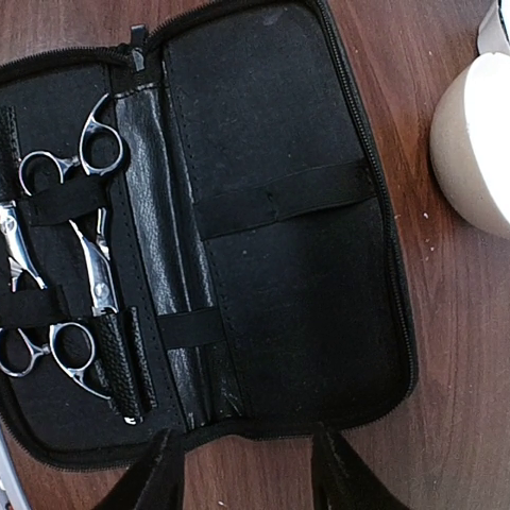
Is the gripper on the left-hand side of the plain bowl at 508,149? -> yep
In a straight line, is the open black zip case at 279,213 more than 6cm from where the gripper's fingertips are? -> yep
